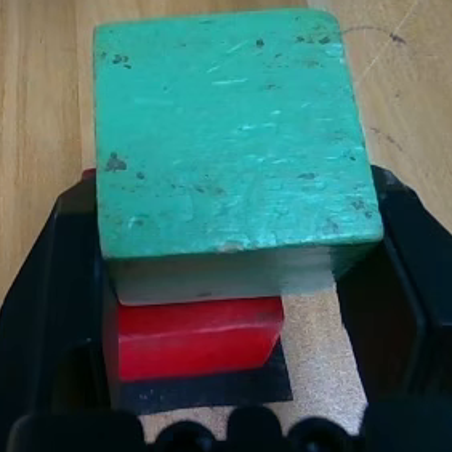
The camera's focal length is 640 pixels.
(1) The green block at <236, 181> — how wide is it in reality?
(a) 17 mm
(b) 38 mm
Solution: b
(2) Looking at this photo, what's the depth of the green block at <236, 181>?
(a) 46 mm
(b) 326 mm
(c) 89 mm
(d) 170 mm
Solution: c
(3) What depth would a depth sensor at the camera report for the red block at <215, 335>?
(a) 595 mm
(b) 351 mm
(c) 122 mm
(d) 207 mm
Solution: c
